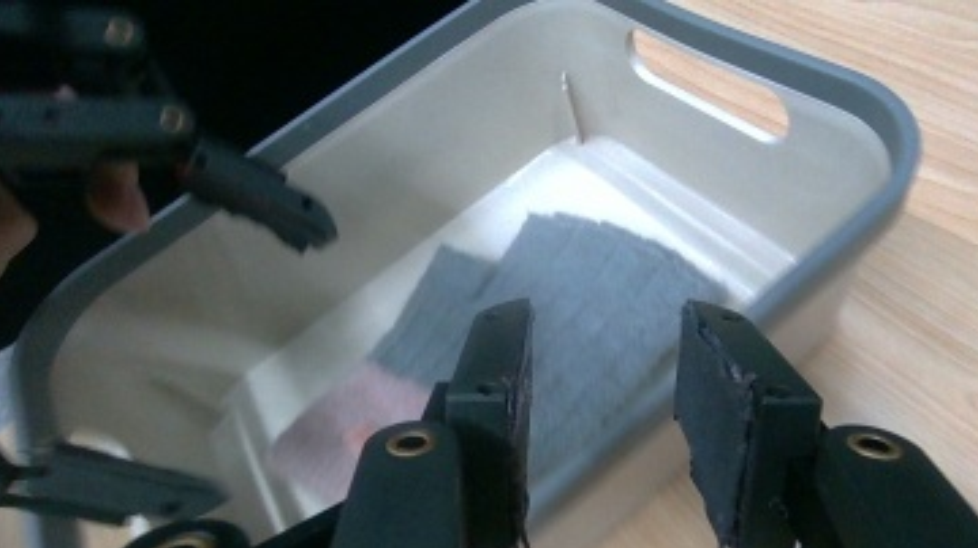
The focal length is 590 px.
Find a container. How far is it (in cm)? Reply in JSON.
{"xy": [514, 120], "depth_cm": 29.7}
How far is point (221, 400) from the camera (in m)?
0.28
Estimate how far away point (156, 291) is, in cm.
24.2
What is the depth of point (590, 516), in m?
0.18
